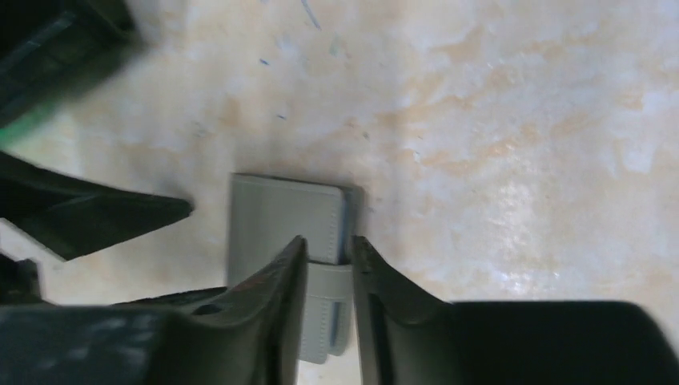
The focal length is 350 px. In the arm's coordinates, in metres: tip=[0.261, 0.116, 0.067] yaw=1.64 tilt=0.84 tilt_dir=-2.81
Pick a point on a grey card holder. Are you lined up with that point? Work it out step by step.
Grey card holder: at (283, 208)
Spot straight below the gripper: (358, 223)
Gap right in the picture ~ -0.043 m
Gap up in the picture ~ 0.008 m
Picture right, in the arm's axes = (cos(yaw), sin(yaw)) = (cos(1.64), sin(1.64)) = (-0.069, 0.998)
Picture up, in the arm's axes = (-sin(yaw), cos(yaw)) = (-0.998, -0.069)
Move = gap right * picture right + gap up * picture up = -0.043 * (-0.069, 0.998) + 0.008 * (-0.998, -0.069) = (-0.005, -0.043) m
Goal = tip + move = (0.261, 0.116) + (-0.005, -0.043) = (0.256, 0.073) m
Distance to move = sqrt((-0.005)**2 + (-0.043)**2) = 0.043 m
Lined up (within 0.02 m)? 0.043 >= 0.02, so no
